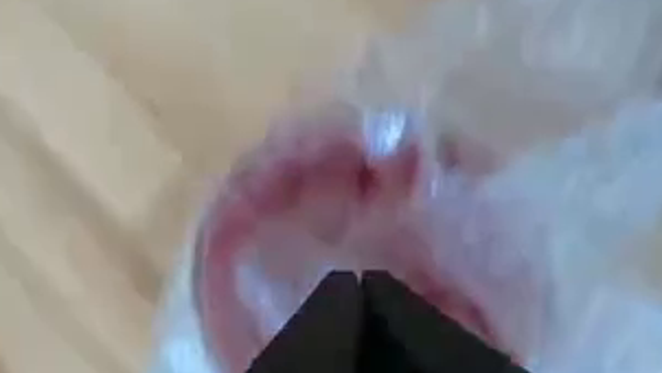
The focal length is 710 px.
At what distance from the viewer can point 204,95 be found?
11.17 inches

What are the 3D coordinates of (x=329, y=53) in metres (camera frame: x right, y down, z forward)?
(-0.001, -0.051, 0.275)

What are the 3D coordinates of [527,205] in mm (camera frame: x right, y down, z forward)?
(72, 7, 265)

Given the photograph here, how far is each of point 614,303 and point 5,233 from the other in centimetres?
24.8

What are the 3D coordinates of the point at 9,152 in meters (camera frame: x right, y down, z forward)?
(-0.138, -0.015, 0.299)

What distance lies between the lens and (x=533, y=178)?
0.867ft

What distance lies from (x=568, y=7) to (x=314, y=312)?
211 millimetres

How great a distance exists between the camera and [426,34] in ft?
0.883

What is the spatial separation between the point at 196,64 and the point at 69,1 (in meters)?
0.063

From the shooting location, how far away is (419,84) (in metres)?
0.270

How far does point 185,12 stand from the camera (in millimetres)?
284

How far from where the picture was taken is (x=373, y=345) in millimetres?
88

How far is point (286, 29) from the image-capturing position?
0.278 m

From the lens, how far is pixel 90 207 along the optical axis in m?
0.293

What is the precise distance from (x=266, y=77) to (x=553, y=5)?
0.110m

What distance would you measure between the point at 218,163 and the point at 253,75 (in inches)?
1.48

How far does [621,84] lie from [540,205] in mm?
52

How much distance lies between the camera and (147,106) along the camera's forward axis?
0.288 m
